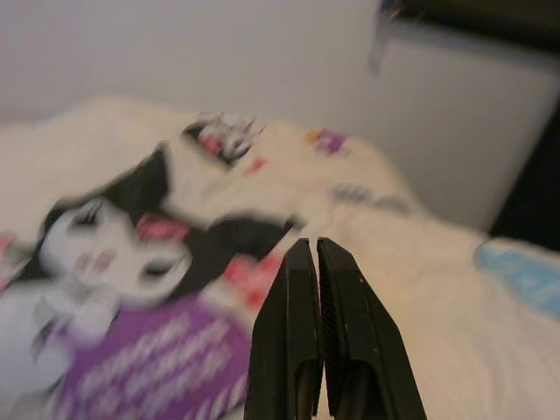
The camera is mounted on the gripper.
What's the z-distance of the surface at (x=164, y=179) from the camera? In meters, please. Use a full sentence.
From the lens, the surface at (x=164, y=179) is about 0.351 m away.

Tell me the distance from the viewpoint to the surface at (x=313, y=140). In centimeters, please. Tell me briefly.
The surface at (x=313, y=140) is at a depth of 77.7 cm.

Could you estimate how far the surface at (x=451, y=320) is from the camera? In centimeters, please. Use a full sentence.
From the viewpoint of this photo, the surface at (x=451, y=320) is 24.6 cm away.

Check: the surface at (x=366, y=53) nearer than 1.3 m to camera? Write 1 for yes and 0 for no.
1

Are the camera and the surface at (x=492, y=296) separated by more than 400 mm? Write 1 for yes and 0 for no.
0

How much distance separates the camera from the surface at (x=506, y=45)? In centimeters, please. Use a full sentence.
From the viewpoint of this photo, the surface at (x=506, y=45) is 83.3 cm away.

